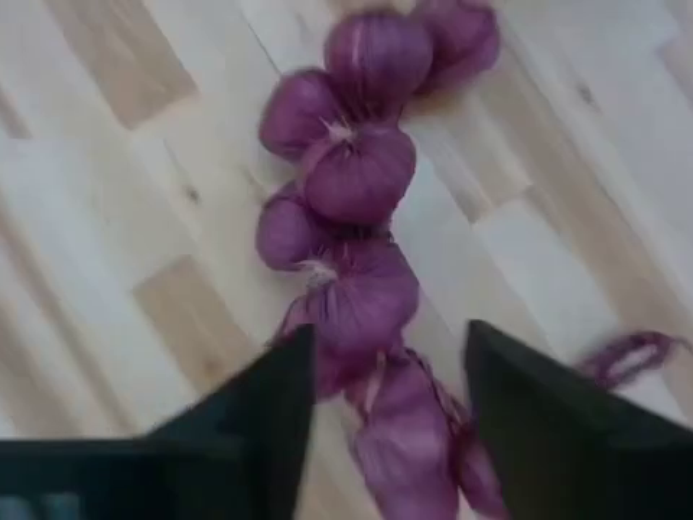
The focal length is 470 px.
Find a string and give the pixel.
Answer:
[630, 354]

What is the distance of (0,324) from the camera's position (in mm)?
261

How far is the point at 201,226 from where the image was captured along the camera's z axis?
0.28m

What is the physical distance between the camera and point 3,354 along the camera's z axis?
0.26 meters

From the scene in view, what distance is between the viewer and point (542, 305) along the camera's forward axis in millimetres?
281

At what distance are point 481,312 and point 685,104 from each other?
19.3 centimetres

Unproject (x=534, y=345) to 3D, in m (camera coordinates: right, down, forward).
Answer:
(0.112, 0.051, 0.279)

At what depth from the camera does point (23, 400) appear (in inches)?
10.17

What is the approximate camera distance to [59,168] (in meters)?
0.27

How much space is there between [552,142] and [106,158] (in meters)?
0.27

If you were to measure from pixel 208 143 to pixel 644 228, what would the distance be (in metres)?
0.27

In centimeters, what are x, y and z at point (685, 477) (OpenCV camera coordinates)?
(3.2, 2.1, 4.5)

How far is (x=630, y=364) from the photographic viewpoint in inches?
10.61

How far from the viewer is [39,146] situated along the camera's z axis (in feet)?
0.89

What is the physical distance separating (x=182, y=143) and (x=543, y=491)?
26.7 centimetres
